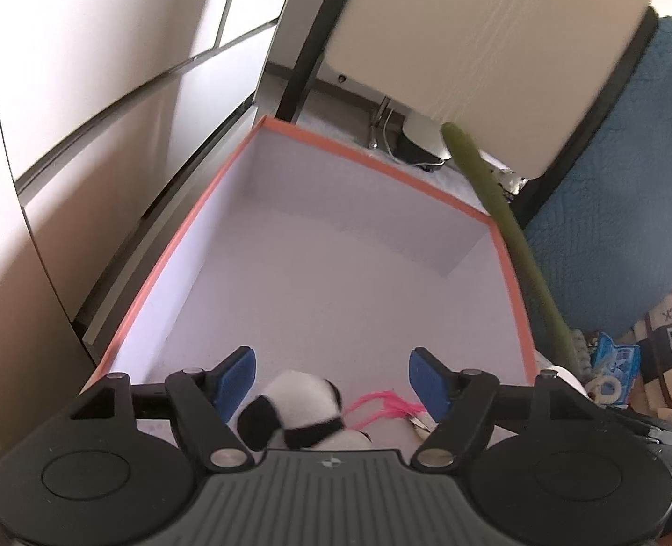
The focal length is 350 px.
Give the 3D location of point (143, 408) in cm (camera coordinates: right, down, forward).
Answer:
(-5.5, 3.9, 8.5)

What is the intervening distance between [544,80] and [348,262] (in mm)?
317

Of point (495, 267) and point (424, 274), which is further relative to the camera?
point (424, 274)

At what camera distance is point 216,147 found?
2.166 ft

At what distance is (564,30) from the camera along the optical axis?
0.246 meters

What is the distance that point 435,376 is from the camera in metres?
0.111

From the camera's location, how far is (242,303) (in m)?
0.329

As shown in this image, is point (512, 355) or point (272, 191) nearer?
point (512, 355)

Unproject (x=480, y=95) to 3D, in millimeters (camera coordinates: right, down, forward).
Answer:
(159, -195, 326)

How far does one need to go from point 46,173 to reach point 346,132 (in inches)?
59.54

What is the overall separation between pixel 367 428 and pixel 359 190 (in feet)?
0.815

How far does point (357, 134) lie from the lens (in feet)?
5.210

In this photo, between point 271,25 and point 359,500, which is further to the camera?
point 271,25

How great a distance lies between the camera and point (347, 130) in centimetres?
157.8

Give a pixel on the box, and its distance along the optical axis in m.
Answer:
[516, 306], 0.324 m

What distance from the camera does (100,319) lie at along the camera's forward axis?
0.370m

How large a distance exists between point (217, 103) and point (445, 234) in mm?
469

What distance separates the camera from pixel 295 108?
0.381 metres
